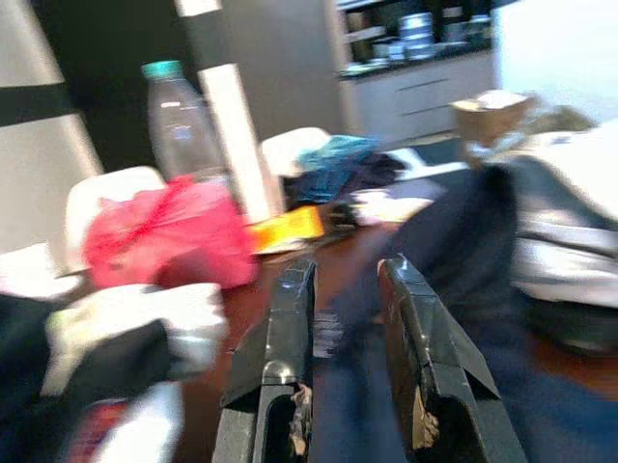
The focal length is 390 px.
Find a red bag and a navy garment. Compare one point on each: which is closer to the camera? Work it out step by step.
Red bag: pixel (179, 235), depth ≈ 41.3 cm
Navy garment: pixel (460, 240), depth ≈ 24.8 cm
Compare the depths: 24.8 < 41.3
Closer to the camera: navy garment
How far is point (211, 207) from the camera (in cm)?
42.7
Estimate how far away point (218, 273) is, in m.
0.418
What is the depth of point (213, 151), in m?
0.502
